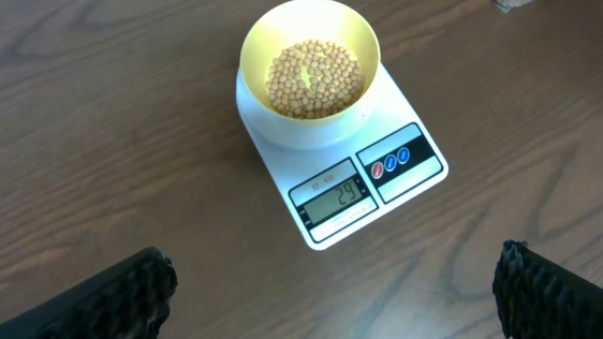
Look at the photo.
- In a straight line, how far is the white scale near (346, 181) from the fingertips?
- 232 mm
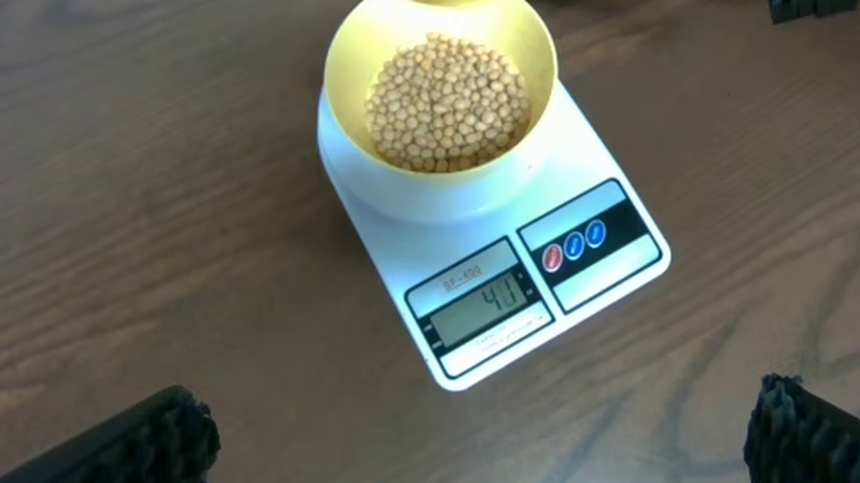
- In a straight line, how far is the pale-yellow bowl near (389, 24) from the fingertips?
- 276 mm
